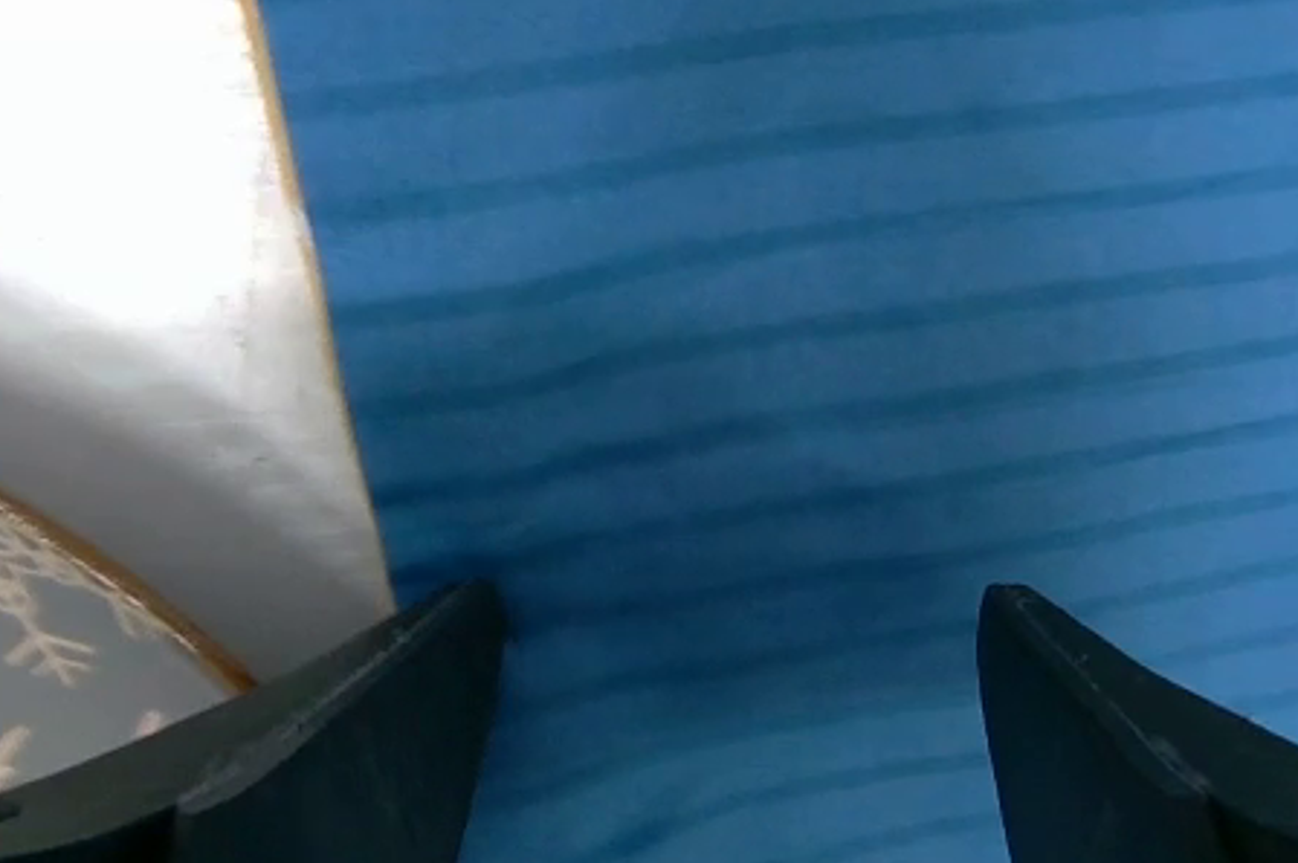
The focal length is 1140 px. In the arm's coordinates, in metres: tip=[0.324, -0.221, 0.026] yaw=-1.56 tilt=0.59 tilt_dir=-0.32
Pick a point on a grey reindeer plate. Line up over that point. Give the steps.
Grey reindeer plate: pixel (15, 658)
Spot straight below the gripper: (735, 599)
Error right in the picture ≈ -0.086 m
Error up in the picture ≈ 0.003 m
Picture right, in the arm's axes = (cos(yaw), sin(yaw)) = (cos(-1.56), sin(-1.56)) = (0.011, -1.000)
Picture up, in the arm's axes = (-sin(yaw), cos(yaw)) = (1.000, 0.011)
Move = error right × picture right + error up × picture up = -0.086 × (0.011, -1.000) + 0.003 × (1.000, 0.011) = (0.002, 0.086) m
Goal = tip + move = (0.324, -0.221) + (0.002, 0.086) = (0.326, -0.135) m
Distance to move = √(0.002² + 0.086²) = 0.086 m
Already lined up (within 0.02 m)? 0.086 ≥ 0.02, so no
